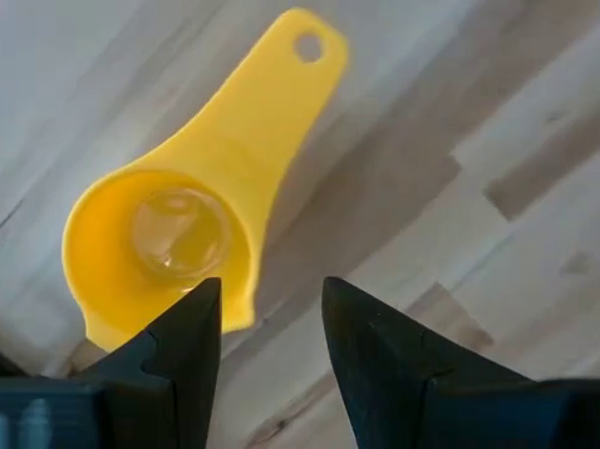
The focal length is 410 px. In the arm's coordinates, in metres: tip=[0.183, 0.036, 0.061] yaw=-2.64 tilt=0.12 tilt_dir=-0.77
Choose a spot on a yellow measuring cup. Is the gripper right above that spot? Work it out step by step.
Yellow measuring cup: at (165, 238)
Where the gripper would land: (269, 230)
Error right in the image ≈ -0.047 m
Error up in the image ≈ -0.004 m
Image right, in the arm's axes = (cos(yaw), sin(yaw)) = (cos(-2.64), sin(-2.64)) = (-0.877, -0.481)
Image up, in the arm's axes = (-sin(yaw), cos(yaw)) = (0.481, -0.877)
Move = error right * image right + error up * image up = -0.047 * (-0.877, -0.481) + (-0.004) * (0.481, -0.877) = (0.039, 0.026) m
Target = tip + move = (0.183, 0.036) + (0.039, 0.026) = (0.222, 0.062) m
Length of the move = sqrt(0.039^2 + 0.026^2) = 0.047 m
Lined up (within 0.02 m)? 0.047 >= 0.02, so no
